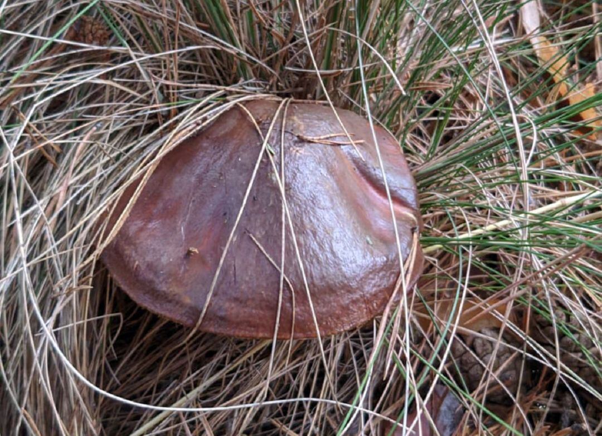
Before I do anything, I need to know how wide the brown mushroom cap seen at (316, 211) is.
about 130 millimetres
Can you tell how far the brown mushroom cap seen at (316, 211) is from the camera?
about 355 millimetres
